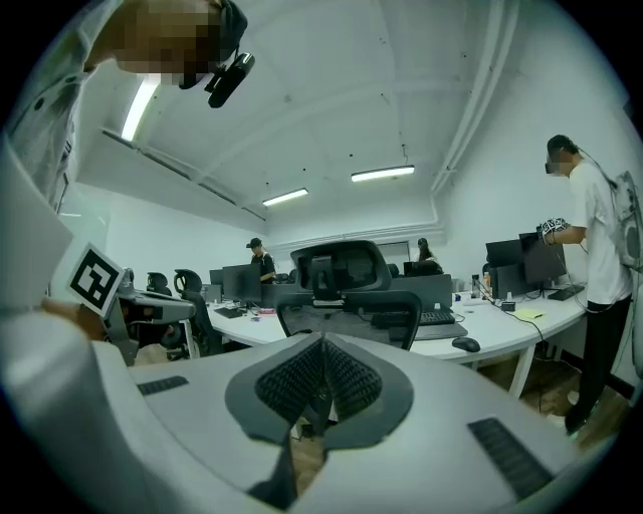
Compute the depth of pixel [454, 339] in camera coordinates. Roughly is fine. 0.4 metres
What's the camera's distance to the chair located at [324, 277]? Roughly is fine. 0.4 metres
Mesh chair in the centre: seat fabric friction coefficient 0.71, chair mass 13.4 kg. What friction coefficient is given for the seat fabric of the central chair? The seat fabric's friction coefficient is given as 0.71.
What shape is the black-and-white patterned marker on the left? It is a square, tilted so that it looks like a diamond.
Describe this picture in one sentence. A fisheye view of a white-walled office shows desks with monitors, black mesh chairs and several people, with a gripper in the foreground.
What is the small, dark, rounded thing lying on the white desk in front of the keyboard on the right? A computer mouse.
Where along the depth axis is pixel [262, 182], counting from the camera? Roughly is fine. 3.5 metres
